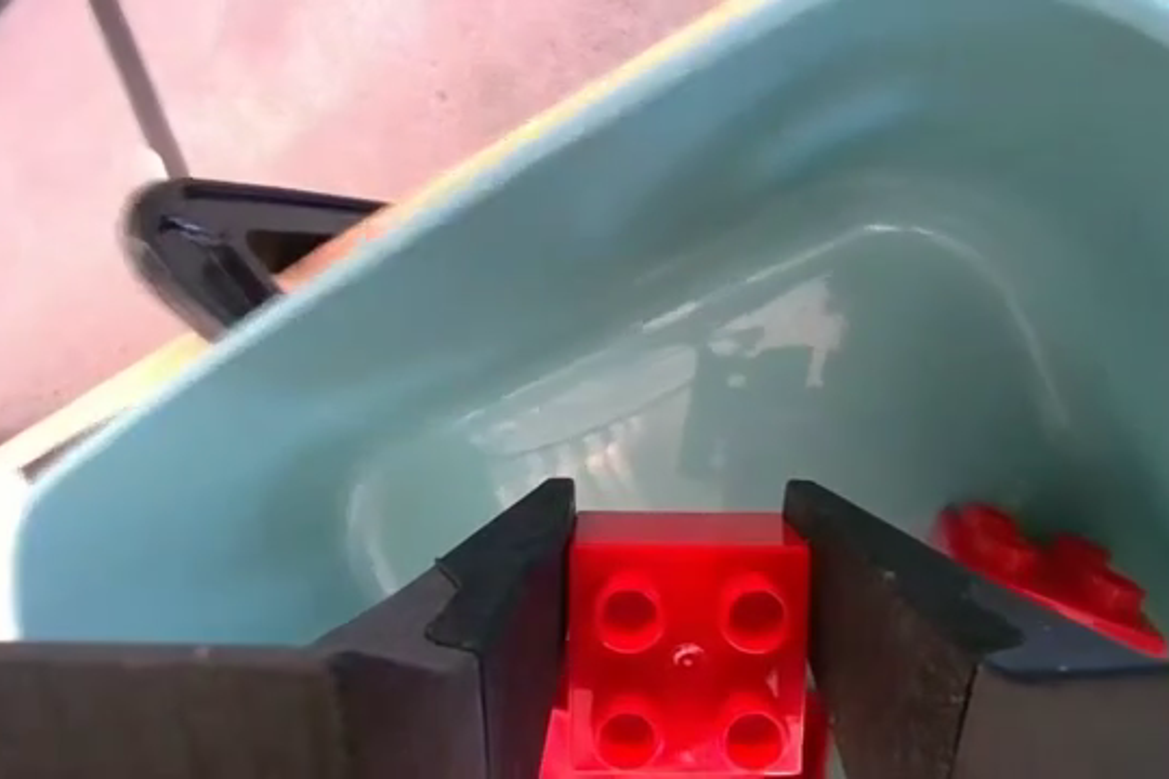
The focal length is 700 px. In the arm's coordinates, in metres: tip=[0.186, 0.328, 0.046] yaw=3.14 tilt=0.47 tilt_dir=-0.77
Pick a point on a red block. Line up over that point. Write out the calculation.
Red block: pixel (687, 648)
Spot straight below the gripper: (679, 518)
Error right in the image: about 0.006 m
Error up in the image: about -0.013 m
Image right, in the arm's axes = (cos(yaw), sin(yaw)) = (cos(3.14), sin(3.14)) = (-1.000, 0.002)
Image up, in the arm's axes = (-sin(yaw), cos(yaw)) = (-0.002, -1.000)
Move = error right * image right + error up * image up = 0.006 * (-1.000, 0.002) + (-0.013) * (-0.002, -1.000) = (-0.006, 0.013) m
New position = tip + move = (0.186, 0.328) + (-0.006, 0.013) = (0.180, 0.341) m
Length of the move = sqrt((-0.006)^2 + 0.013^2) = 0.014 m
Lined up to begin with (within 0.02 m)? 0.014 < 0.02, so yes
